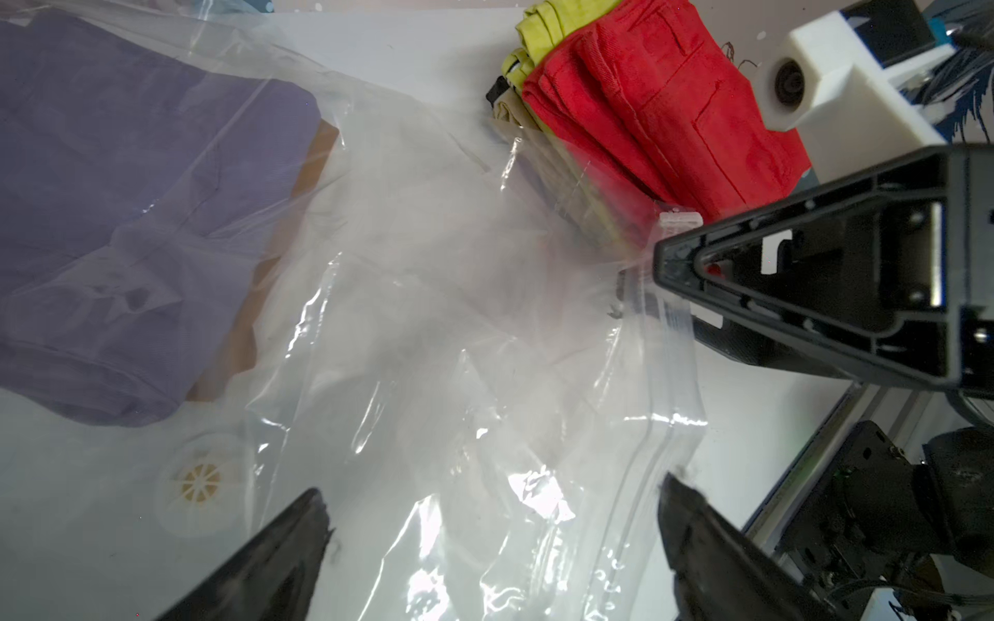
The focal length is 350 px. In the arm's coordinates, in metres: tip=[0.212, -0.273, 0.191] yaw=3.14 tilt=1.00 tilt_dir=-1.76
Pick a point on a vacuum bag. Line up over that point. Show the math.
Vacuum bag: at (430, 322)
Spot straight below the gripper: (425, 507)
Offset right in the picture ≈ -0.009 m
Offset up in the picture ≈ 0.133 m
Picture right, in the arm's axes = (cos(yaw), sin(yaw)) = (cos(3.14), sin(3.14)) = (-1.000, 0.002)
Picture up, in the arm's axes = (-sin(yaw), cos(yaw)) = (-0.002, -1.000)
Move = offset right × picture right + offset up × picture up = -0.009 × (-1.000, 0.002) + 0.133 × (-0.002, -1.000) = (0.009, -0.133) m
Target = tip + move = (0.212, -0.273) + (0.009, -0.133) = (0.221, -0.406) m
Distance to move = √(0.009² + (-0.133)²) = 0.133 m
Already lined up (within 0.02 m)? 0.133 ≥ 0.02, so no
